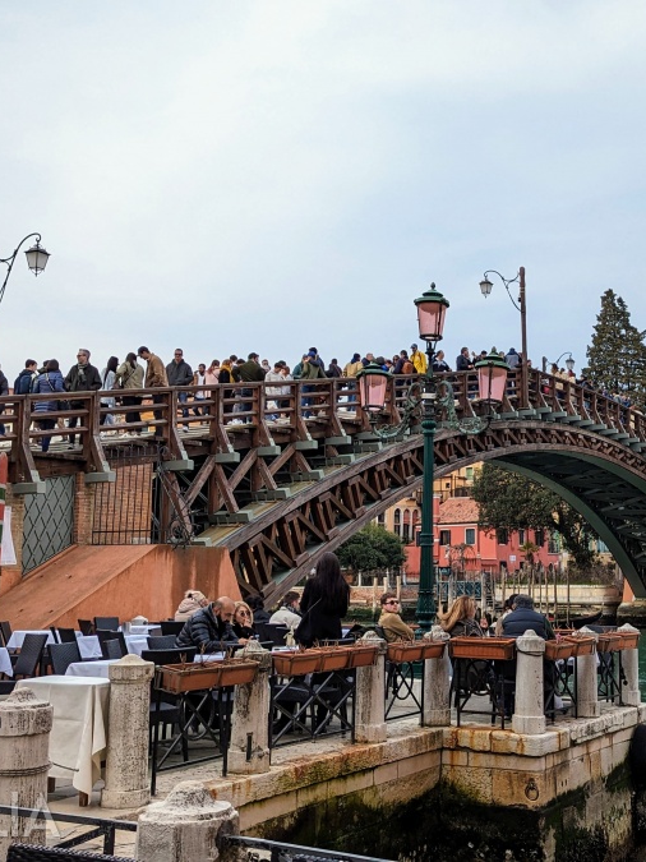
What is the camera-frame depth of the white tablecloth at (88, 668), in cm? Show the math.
Edges: (64, 675), (117, 661)
Physical span across the view: about 38.1 cm
Span in pixels = sqrt((117 - 64)^2 + (675 - 661)^2) = 55 px
Focal length: about 1100 px
Distance = focal length * physical span / span in pixels = 1100 * 38.1 / 55 = 762.0 cm
